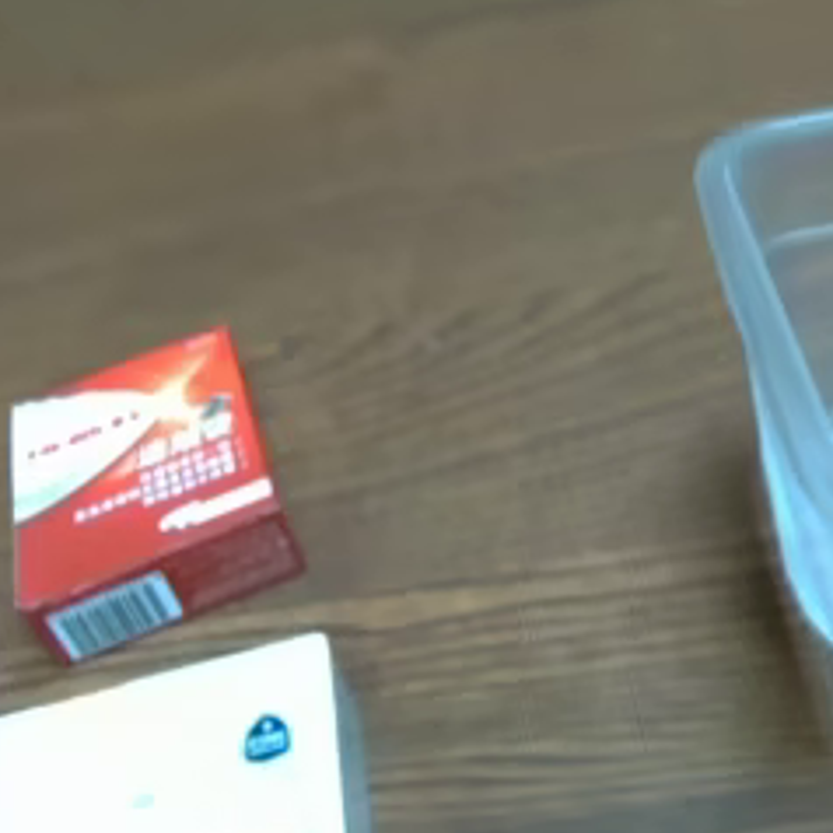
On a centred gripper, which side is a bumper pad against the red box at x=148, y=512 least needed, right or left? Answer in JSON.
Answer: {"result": "right"}
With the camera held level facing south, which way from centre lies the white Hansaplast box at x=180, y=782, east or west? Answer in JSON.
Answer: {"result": "east"}
